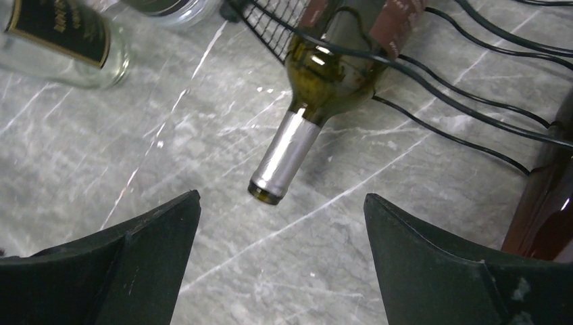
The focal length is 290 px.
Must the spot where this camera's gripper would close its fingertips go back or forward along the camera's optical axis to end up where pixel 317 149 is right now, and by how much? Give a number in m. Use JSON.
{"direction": "forward", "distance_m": 0.118}

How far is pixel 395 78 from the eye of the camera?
0.822ft

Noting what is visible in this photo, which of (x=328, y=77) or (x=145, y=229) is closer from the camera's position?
(x=145, y=229)

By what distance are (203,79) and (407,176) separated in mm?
215

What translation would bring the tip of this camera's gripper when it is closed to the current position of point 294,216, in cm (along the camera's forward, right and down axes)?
(12.4, 0.9, 3.3)

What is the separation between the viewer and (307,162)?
0.270m

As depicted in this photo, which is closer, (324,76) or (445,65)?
(324,76)

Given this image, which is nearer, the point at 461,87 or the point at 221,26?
the point at 461,87

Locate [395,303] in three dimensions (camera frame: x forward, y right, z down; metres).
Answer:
(0.104, 0.037, 0.051)

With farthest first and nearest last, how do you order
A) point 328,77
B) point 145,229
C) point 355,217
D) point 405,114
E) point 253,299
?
point 253,299 → point 355,217 → point 405,114 → point 328,77 → point 145,229

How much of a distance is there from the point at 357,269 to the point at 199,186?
171 mm

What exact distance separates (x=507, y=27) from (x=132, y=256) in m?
0.292

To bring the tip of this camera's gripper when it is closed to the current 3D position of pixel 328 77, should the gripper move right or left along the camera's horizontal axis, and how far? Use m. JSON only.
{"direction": "right", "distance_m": 0.030}

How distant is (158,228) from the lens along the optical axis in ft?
0.340

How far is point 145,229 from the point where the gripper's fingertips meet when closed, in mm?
68

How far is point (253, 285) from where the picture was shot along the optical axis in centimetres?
28.3

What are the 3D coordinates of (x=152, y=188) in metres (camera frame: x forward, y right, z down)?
(0.310, -0.148, 0.029)

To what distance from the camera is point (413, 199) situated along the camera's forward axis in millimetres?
248

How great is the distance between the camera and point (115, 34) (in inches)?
11.54

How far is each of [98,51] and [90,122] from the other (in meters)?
0.094

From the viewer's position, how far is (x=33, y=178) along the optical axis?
0.351m

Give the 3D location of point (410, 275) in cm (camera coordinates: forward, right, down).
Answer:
(9.1, 3.7, 3.5)

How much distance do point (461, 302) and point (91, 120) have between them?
383 millimetres

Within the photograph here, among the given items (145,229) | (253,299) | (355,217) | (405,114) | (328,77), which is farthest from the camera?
(253,299)

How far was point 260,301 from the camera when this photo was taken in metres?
0.281

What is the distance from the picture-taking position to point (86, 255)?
0.069 m

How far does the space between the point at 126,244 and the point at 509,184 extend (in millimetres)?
264
